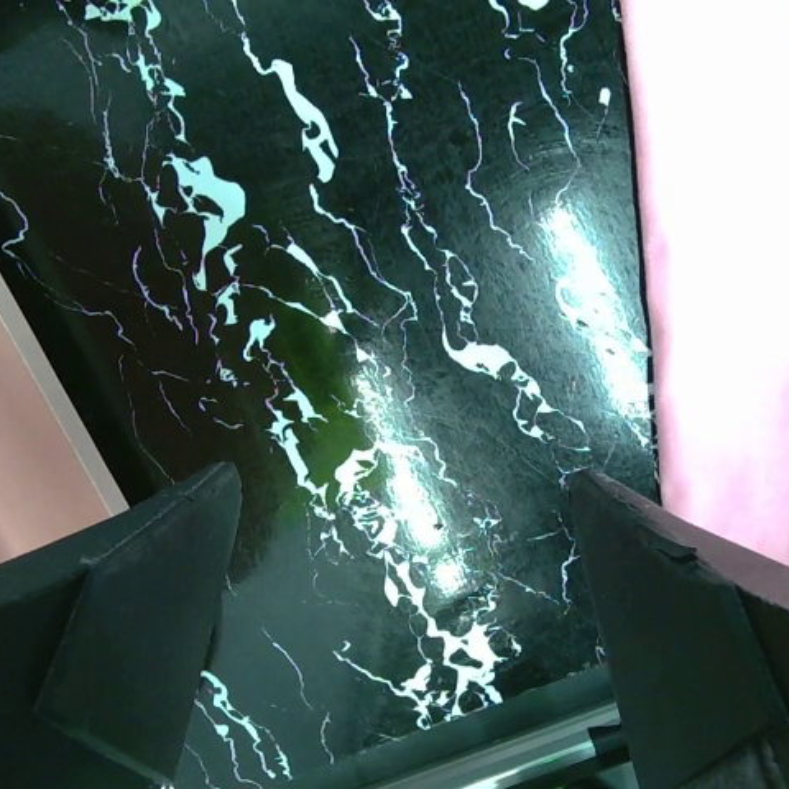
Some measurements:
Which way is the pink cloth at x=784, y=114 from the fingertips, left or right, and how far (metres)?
It's 0.154 meters right.
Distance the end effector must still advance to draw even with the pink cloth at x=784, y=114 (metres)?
Approx. 0.178 meters.
